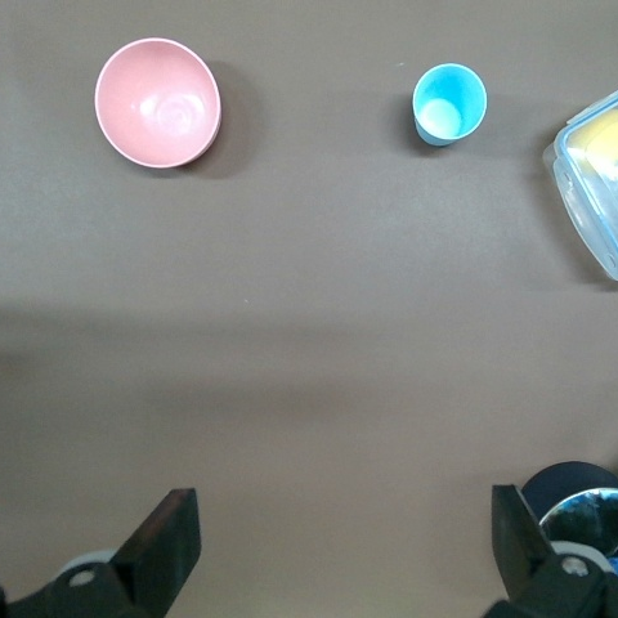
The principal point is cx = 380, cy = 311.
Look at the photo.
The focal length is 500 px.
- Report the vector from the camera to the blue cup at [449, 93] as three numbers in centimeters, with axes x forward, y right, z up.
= [56.2, 7.9, 24.7]
